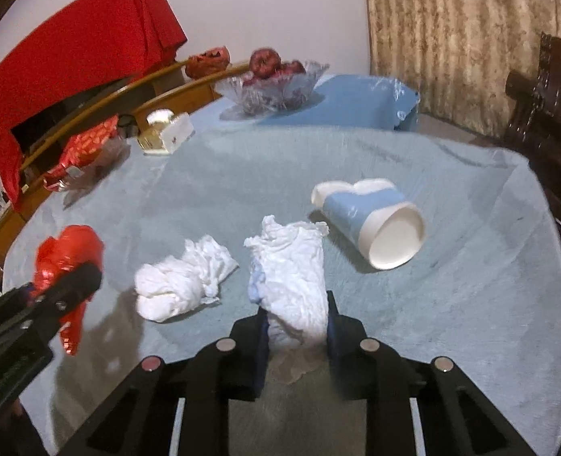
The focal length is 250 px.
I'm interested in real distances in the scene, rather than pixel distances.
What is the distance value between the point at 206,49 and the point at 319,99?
3.982 feet

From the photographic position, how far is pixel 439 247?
172 mm

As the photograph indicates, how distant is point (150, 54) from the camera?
2.635ft

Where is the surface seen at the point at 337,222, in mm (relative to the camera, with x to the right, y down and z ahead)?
(42, -4, 179)

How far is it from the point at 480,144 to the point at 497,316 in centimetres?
174.3

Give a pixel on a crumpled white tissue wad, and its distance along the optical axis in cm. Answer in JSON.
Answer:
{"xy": [289, 273], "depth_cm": 11.1}

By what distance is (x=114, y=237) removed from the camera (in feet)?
0.941

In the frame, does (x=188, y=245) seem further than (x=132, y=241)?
No

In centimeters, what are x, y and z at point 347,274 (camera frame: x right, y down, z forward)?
(5.0, 3.5, 17.6)

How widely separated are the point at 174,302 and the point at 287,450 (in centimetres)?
12.6

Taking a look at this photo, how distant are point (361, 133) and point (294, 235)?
240 millimetres

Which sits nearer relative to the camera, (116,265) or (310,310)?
(310,310)

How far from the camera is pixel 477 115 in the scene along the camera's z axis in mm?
1251

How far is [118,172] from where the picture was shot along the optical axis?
47.8cm

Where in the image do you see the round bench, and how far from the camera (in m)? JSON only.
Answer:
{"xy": [478, 233], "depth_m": 0.167}

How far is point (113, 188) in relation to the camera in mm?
416

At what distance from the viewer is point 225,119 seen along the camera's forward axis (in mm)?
551

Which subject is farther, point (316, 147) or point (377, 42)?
point (377, 42)

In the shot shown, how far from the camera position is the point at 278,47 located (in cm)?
143.7
